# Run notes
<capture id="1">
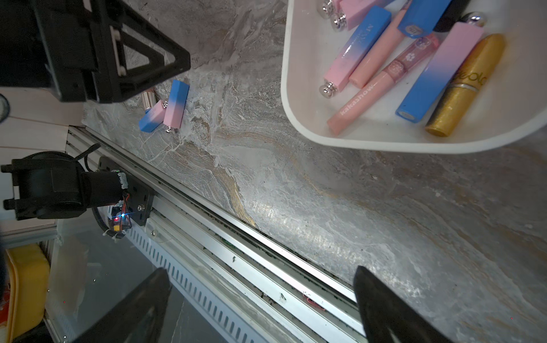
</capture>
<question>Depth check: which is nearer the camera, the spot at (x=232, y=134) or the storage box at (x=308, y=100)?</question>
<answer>storage box at (x=308, y=100)</answer>
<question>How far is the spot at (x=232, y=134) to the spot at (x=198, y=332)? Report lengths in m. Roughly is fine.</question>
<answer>0.29</answer>
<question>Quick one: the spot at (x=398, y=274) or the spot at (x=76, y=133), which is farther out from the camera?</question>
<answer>spot at (x=76, y=133)</answer>
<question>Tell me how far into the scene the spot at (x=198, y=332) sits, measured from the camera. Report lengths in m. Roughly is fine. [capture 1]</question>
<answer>0.30</answer>
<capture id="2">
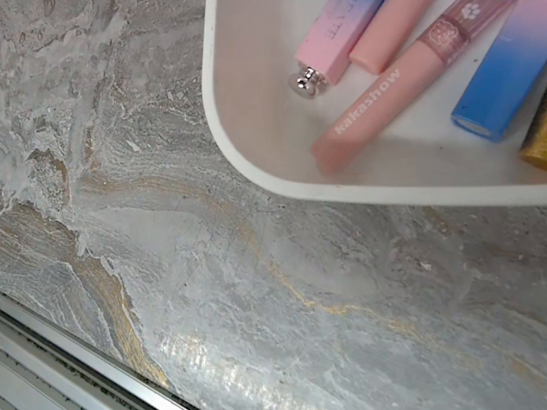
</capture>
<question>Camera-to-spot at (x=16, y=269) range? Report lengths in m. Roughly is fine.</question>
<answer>0.33</answer>
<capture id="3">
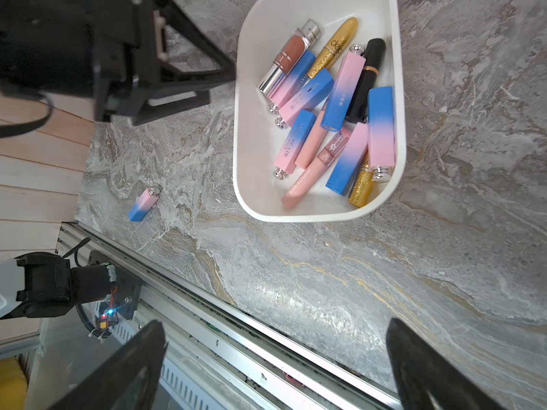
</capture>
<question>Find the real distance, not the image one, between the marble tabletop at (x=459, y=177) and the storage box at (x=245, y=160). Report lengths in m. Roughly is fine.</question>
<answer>0.21</answer>
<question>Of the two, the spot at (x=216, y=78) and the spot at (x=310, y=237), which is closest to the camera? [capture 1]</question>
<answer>spot at (x=310, y=237)</answer>
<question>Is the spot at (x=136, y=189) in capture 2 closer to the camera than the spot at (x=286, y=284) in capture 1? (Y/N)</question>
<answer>N</answer>
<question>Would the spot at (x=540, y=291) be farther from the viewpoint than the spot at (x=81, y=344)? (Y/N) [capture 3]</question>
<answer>N</answer>
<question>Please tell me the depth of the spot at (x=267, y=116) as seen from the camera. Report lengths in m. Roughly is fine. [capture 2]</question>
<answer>0.25</answer>
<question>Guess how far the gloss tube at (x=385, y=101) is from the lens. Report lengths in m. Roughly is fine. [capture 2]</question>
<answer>0.23</answer>
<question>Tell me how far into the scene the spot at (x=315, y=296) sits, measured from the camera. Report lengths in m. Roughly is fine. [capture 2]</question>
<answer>0.25</answer>
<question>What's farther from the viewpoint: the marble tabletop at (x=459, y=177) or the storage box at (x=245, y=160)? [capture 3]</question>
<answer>storage box</answer>
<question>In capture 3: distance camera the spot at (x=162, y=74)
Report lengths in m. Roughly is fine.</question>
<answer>0.16</answer>
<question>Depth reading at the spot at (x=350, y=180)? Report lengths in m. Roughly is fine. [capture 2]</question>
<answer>0.24</answer>
